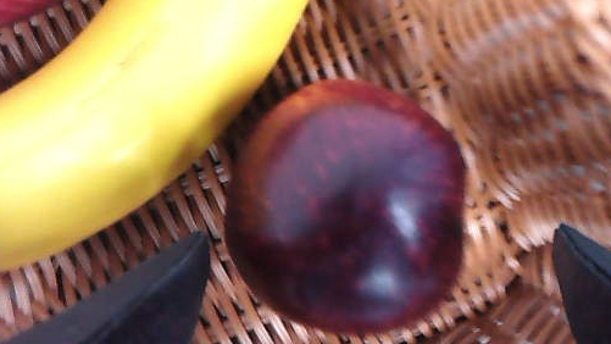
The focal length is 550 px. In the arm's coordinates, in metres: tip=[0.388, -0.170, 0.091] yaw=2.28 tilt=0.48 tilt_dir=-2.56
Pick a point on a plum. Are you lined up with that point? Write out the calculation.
Plum: at (348, 203)
Where the gripper would land: (388, 243)
Gap right in the picture ≈ -0.009 m
Gap up in the picture ≈ 0.009 m
Picture right, in the arm's axes = (cos(yaw), sin(yaw)) = (cos(2.28), sin(2.28)) = (-0.651, 0.759)
Picture up, in the arm's axes = (-sin(yaw), cos(yaw)) = (-0.759, -0.651)
Move = gap right · picture right + gap up · picture up = -0.009 · (-0.651, 0.759) + 0.009 · (-0.759, -0.651) = (-0.001, -0.013) m
Goal = tip + move = (0.388, -0.170) + (-0.001, -0.013) = (0.387, -0.183) m
Length of the move = √((-0.001)² + (-0.013)²) = 0.013 m
Lined up (within 0.02 m)? 0.013 < 0.02, so yes
